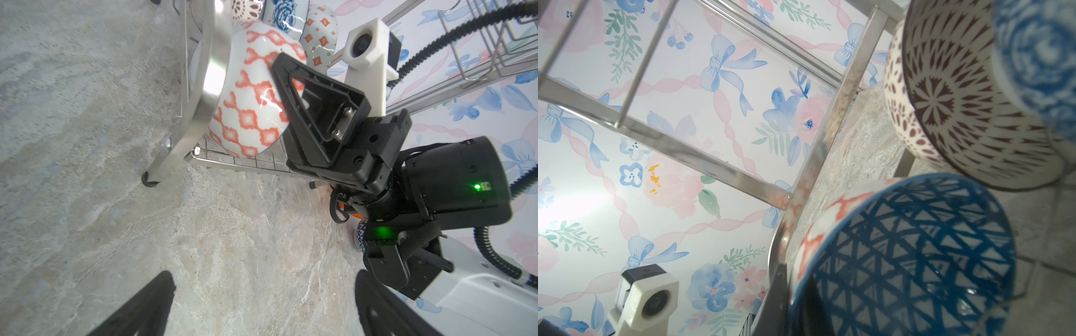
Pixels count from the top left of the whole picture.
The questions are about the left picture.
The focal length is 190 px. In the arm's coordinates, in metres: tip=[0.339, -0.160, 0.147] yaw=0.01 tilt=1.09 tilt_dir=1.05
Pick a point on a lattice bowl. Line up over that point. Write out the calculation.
Lattice bowl: at (249, 116)
Where the gripper would land: (170, 268)
Gap right in the picture ≈ -0.007 m, after correcting for the viewing angle (in raw pixels, the point is right of the landing spot)
Gap up in the picture ≈ 0.094 m
Picture right, in the arm's axes = (cos(yaw), sin(yaw)) = (cos(0.01), sin(0.01)) = (1.000, 0.010)
Picture up, in the arm's axes = (-sin(yaw), cos(yaw)) = (-0.010, 1.000)
Move = gap right * picture right + gap up * picture up = -0.007 * (1.000, 0.010) + 0.094 * (-0.010, 1.000) = (-0.008, 0.094) m
Goal = tip + move = (0.339, -0.160) + (-0.008, 0.094) = (0.331, -0.066) m
Length of the move = sqrt((-0.008)^2 + 0.094^2) = 0.094 m
Lined up before the move (within 0.02 m)? 0.094 >= 0.02, so no
